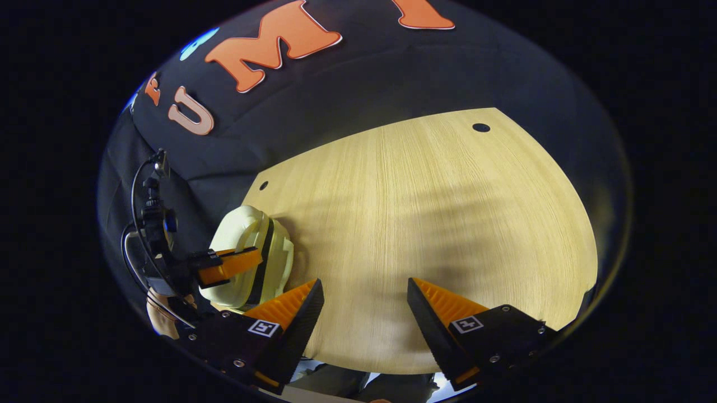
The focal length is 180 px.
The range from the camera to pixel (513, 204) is 27.6 cm.
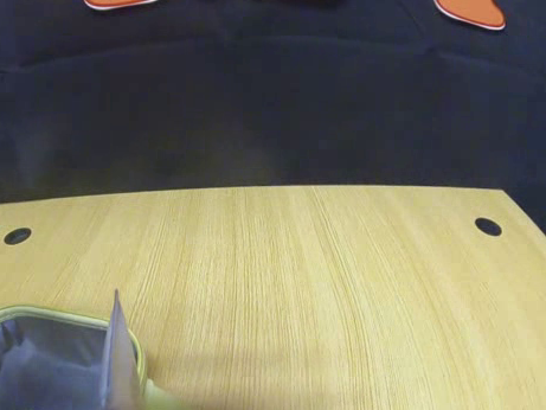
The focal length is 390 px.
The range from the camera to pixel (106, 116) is 56.6 cm.
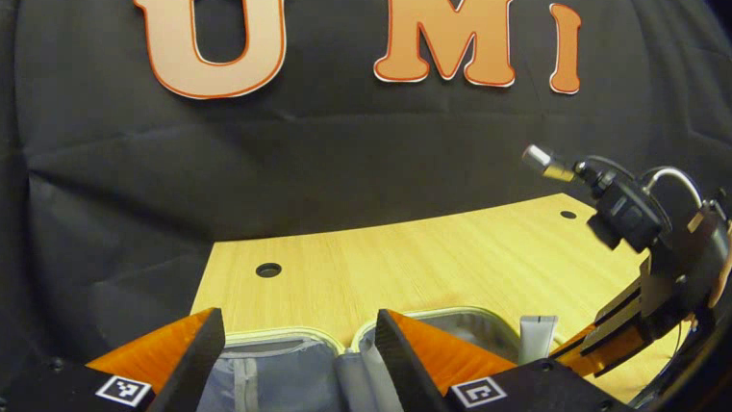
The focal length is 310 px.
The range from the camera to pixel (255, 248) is 72.3 cm.
